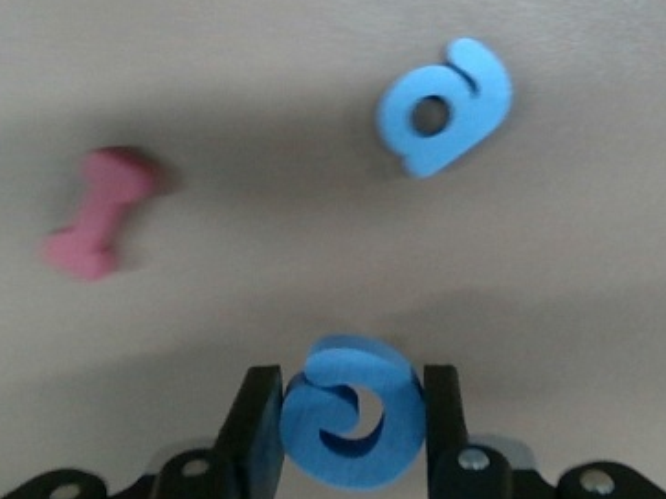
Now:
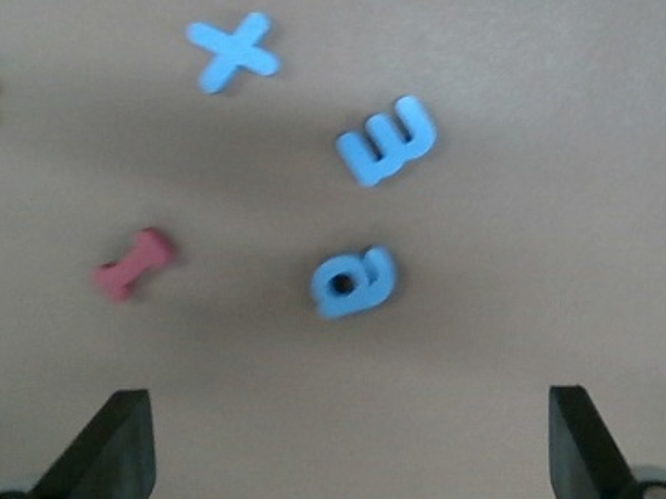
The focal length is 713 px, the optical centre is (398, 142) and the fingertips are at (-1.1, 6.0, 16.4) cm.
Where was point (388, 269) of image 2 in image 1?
[493, 66]
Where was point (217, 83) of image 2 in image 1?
out of view
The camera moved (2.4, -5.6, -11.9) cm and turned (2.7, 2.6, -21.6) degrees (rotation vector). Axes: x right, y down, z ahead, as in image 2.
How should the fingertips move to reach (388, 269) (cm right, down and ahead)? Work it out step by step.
In image 1: (493, 66)
Lens distortion: small
Corrected for the turn = (493, 66) rotated by (-2.7, -2.6, 21.6) degrees = (476, 133)
Shift in y = 133 - 269 = -136 px
Pixels from centre = 133 - 142 = -9 px
Depth = (focal length * move down - pixels from centre * move ahead) / shift = (713 * (-5.6) - (-9) * (-11.9)) / (-136) = (-3992.8 - 107.1) / (-136) = -4099.9 / (-136) = 30.1 cm
Right of the camera = (x - centre x) * depth / focal length = (388 - 398) * 30.1 / 713 = -0.4 cm
Down from the camera = (y - centre y) * depth / focal length = (269 - 142) * 30.1 / 713 = 5.4 cm
From the fingertips = (right, down, depth) - fingertips = (-0.4, 5.4, 30.1) - (-1.1, 6.0, 16.4) = (0.7, -0.6, 13.7) cm
Would closing now pinch that exact spot? no
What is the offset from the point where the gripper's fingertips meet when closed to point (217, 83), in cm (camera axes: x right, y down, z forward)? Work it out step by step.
In image 1: out of view, so can't triangulate
Depth by eye ~ 28.5 cm
Right of the camera = (x - centre x) * depth / focal length = (217 - 398) * 28.5 / 713 = -7.2 cm
Down from the camera = (y - centre y) * depth / focal length = (83 - 142) * 28.5 / 713 = -2.4 cm
From the fingertips = (right, down, depth) - fingertips = (-7.2, -2.4, 28.5) - (-1.1, 6.0, 16.4) = (-6.1, -8.4, 12.1) cm
Would closing now pinch that exact spot? no
